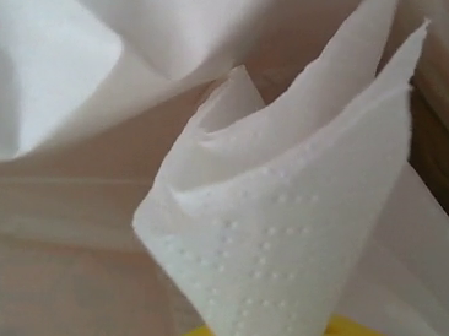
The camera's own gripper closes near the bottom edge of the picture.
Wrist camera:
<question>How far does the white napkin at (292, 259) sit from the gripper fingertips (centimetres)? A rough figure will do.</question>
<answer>4 cm</answer>
